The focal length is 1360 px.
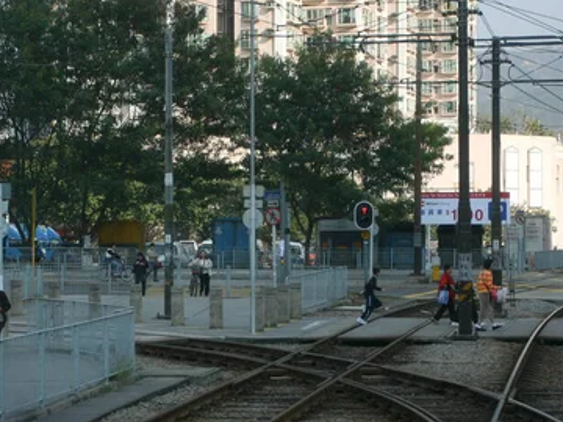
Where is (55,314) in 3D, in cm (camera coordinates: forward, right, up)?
(2529, -422, -194)

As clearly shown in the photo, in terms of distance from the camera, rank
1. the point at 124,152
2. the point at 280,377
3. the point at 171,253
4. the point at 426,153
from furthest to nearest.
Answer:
the point at 426,153, the point at 124,152, the point at 171,253, the point at 280,377

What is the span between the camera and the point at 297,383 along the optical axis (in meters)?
22.3

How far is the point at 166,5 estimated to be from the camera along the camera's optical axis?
64198 mm

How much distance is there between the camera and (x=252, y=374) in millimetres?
22539

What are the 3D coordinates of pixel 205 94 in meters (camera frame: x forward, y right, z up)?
(62.62, -3.50, 5.37)

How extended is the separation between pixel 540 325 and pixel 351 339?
516cm

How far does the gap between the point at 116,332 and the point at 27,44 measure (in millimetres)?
40490

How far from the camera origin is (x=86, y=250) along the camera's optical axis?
60162 mm

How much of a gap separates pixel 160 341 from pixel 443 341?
20.9ft

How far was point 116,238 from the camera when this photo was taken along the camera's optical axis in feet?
242

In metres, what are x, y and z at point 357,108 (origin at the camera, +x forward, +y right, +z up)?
(73.13, 4.09, 5.51)

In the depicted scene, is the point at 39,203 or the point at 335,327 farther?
the point at 39,203

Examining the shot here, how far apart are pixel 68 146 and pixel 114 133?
2195mm

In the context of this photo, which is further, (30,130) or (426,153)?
(426,153)

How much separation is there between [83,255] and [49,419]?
40859 millimetres

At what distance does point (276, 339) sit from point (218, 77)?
113 ft

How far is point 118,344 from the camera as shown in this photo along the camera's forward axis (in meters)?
21.3

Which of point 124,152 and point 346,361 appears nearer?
point 346,361

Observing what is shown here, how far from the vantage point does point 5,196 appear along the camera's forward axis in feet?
95.4

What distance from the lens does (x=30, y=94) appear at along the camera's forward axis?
5889cm

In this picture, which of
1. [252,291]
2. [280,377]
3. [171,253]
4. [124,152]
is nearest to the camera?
[280,377]

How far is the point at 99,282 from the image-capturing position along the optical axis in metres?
49.9
